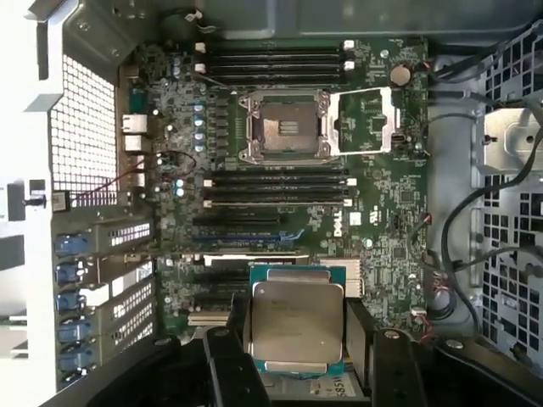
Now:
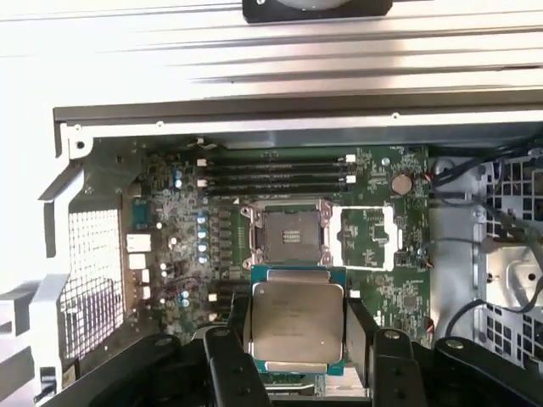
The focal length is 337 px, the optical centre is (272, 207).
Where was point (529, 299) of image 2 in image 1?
[525, 162]
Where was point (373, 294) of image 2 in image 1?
[370, 188]
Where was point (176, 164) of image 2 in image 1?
[175, 53]
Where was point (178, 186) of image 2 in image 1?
[176, 74]
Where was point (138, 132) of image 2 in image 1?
out of view
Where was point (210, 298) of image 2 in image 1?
[206, 184]
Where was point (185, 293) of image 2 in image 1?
[180, 182]
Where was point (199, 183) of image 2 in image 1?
[197, 67]
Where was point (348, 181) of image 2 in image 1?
[346, 67]
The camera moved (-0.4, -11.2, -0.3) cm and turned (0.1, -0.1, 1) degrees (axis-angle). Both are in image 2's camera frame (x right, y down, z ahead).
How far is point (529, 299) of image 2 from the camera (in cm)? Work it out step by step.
Same point in image 1: (525, 162)
Lens distortion: small
Corrected for the turn = (525, 162) rotated by (-0.1, 0.1, -1) degrees = (525, 158)
Parallax in y = 158 - 299 = -141 px
Pixels from centre = 158 - 207 = -49 px
Depth = (focal length * move down - pixels from centre * move ahead) / parallax = (337 * (-11.2) - (-49) * (-0.3)) / (-141) = (-3774.4 - 14.7) / (-141) = -3789.1 / (-141) = 26.9 cm
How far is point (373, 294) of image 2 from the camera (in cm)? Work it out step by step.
Same point in image 1: (370, 188)
Lens distortion: small
Corrected for the turn = (370, 188) rotated by (-0.1, 0.1, -1) degrees = (370, 187)
Parallax in y = 187 - 294 = -107 px
Pixels from centre = 187 - 207 = -20 px
Depth = (focal length * move down - pixels from centre * move ahead) / parallax = (337 * (-11.2) - (-20) * (-0.3)) / (-107) = (-3774.4 - 6) / (-107) = -3780.4 / (-107) = 35.3 cm
